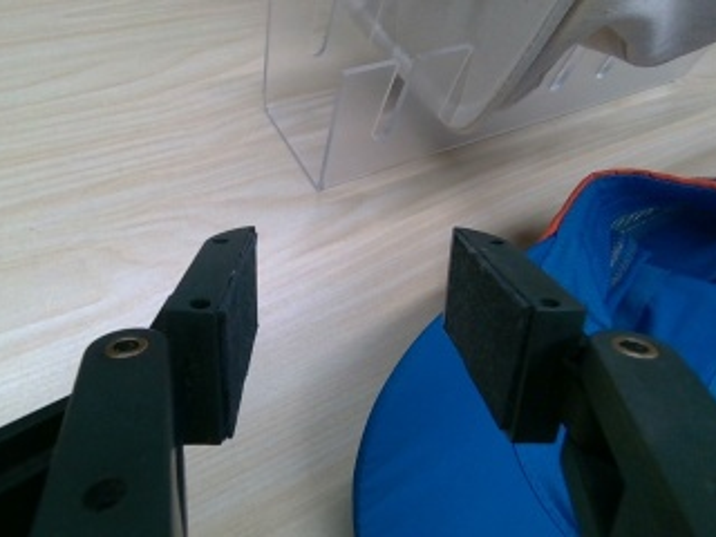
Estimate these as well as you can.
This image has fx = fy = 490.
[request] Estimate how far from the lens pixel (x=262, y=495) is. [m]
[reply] ~0.158m.
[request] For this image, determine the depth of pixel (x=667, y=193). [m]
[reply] ~0.211m.
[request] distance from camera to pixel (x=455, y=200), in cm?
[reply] ~25.2cm.
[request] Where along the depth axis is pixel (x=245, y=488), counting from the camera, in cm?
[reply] ~15.8cm.
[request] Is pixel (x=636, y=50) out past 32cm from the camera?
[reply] No.
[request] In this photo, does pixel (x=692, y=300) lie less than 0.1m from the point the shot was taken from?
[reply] No.
